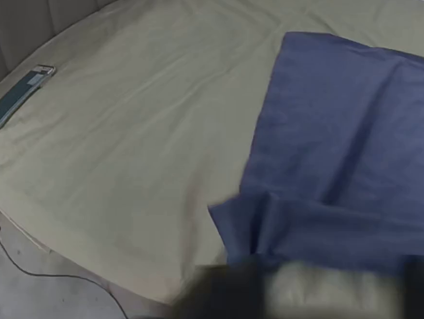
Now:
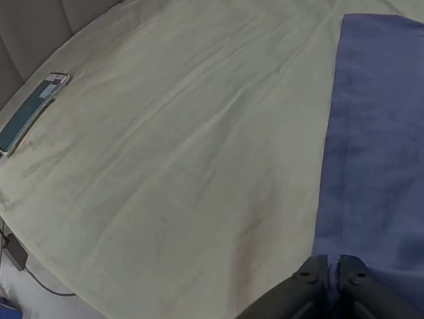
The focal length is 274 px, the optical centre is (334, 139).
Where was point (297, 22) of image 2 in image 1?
[247, 37]
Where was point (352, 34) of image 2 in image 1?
[290, 47]
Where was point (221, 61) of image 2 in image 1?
[185, 63]
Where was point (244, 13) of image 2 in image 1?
[205, 28]
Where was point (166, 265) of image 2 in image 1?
[134, 197]
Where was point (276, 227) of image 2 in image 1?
[217, 171]
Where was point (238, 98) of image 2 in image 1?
[196, 89]
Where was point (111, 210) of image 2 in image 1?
[94, 162]
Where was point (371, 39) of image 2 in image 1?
[304, 51]
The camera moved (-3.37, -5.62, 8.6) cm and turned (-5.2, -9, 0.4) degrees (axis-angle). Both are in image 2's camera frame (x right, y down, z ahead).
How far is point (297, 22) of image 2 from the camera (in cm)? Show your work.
In image 1: (247, 37)
Lens distortion: too large to triangulate
Depth by eye ~ 39.7 cm
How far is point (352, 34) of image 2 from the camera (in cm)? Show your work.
In image 1: (290, 47)
Lens distortion: too large to triangulate
Depth by eye ~ 37.6 cm
